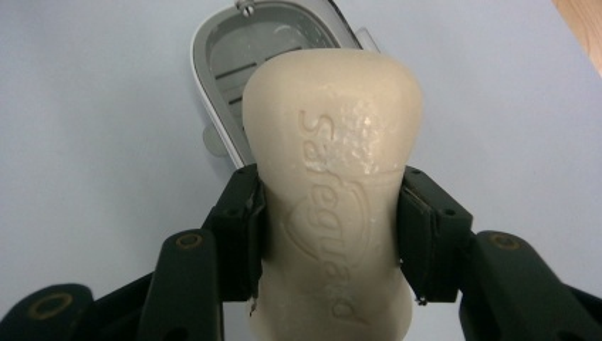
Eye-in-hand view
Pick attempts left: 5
- How far is the spot at (53, 188) from me, looking through this camera in inches? Round it.
- 8 inches
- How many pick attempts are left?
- There are 5 pick attempts left.
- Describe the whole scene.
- A black two-fingered gripper is holding a cream bar of soap over a pale surface. Behind the soap is a grey dish with a light rim and slots in its base. A bit of wood-colored surface shows in the top right corner.
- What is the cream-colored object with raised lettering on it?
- It is a bar of soap.
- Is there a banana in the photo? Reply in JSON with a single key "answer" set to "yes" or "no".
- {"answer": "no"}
- closer to camera: the soap bar located at (334, 176) or the spot at (74, 198)?
- the soap bar located at (334, 176)
- If you measured from the camera, would the spot at (375, 276) or the spot at (138, 240) be closer?
- the spot at (375, 276)
- The spot at (291, 181) — depth in inches? Round it.
- 3 inches
